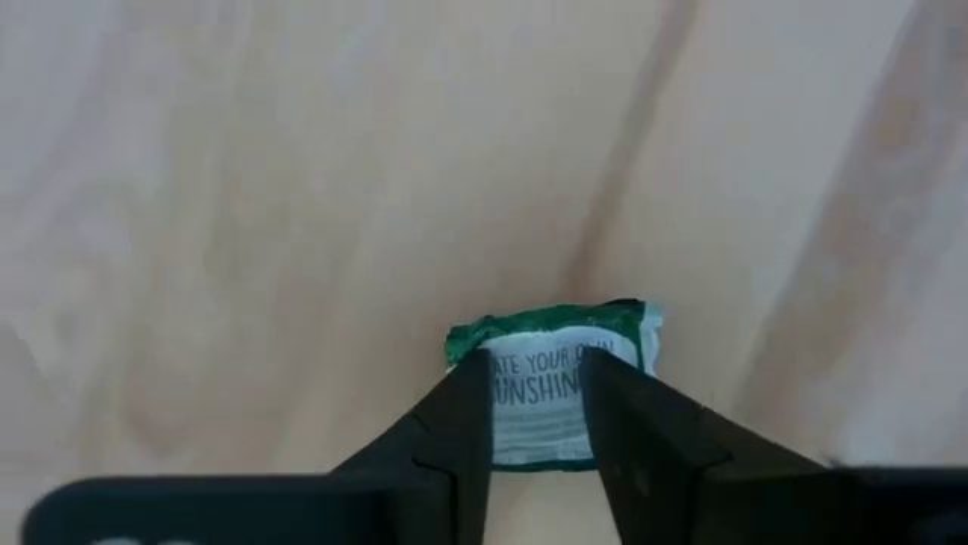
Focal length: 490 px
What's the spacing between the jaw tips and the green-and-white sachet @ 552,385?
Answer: Approx. 6 mm.
